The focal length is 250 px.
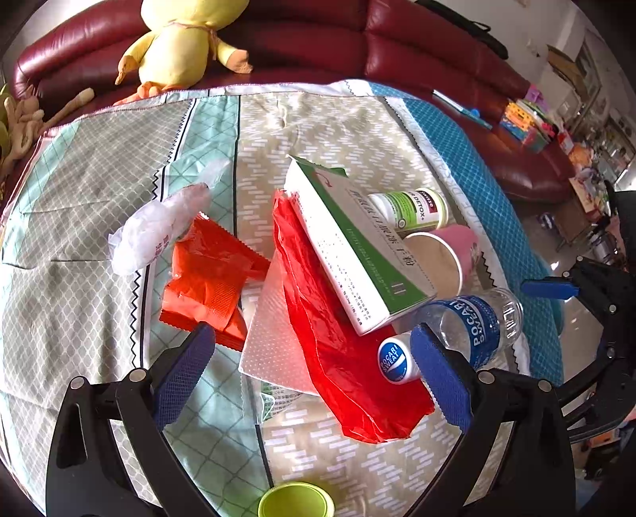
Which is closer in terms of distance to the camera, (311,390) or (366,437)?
(366,437)

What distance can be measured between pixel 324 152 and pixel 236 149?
0.382 feet

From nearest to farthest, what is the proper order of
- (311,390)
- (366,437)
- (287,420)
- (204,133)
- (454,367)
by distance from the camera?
1. (454,367)
2. (366,437)
3. (311,390)
4. (287,420)
5. (204,133)

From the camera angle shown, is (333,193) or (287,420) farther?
(333,193)

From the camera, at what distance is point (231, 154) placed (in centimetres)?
25.7

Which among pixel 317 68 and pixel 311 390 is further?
pixel 317 68

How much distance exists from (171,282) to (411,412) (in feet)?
0.535

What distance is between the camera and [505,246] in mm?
297

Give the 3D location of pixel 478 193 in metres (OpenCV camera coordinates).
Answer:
(0.289, -0.113, 0.338)

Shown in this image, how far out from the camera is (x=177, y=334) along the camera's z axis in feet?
0.552

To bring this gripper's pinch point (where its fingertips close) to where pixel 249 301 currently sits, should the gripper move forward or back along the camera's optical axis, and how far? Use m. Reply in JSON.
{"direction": "forward", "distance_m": 0.020}

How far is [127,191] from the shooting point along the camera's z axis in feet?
0.682

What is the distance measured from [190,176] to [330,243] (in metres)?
0.187

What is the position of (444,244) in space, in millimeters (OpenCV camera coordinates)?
(109, -11, 177)

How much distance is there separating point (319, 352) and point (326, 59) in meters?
0.988

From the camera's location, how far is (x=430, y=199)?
230mm

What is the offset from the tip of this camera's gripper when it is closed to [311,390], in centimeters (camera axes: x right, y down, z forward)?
(0.1, 4.0, -0.6)

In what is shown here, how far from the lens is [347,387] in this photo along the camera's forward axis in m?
0.113

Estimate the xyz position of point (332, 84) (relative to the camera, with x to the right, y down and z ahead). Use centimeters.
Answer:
(4.8, -37.6, 43.2)

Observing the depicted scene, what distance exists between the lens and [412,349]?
106 mm

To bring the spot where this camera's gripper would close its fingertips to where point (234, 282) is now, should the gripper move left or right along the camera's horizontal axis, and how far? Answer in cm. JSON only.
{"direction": "left", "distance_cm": 4.7}

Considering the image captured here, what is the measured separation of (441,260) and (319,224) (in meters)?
0.106

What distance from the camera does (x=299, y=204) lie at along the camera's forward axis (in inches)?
7.62

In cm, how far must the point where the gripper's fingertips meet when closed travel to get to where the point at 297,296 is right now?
2.3

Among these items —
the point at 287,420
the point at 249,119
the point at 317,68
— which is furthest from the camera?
the point at 317,68

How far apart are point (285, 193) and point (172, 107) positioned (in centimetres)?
33.5

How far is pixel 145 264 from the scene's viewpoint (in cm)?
16.0
